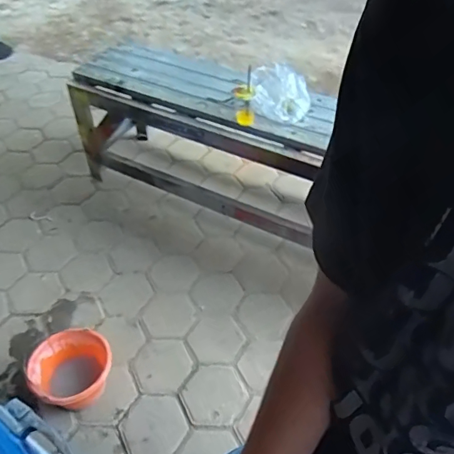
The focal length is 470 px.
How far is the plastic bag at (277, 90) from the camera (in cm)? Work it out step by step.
Opposite edges: (281, 64), (281, 122)
Actual size ≈ 20.7 cm
Size in pixels = 122 − 64 = 58 px
Depth = focal length × actual size ÷ size in pixels = 470 × 20.7 ÷ 58 = 167.7 cm
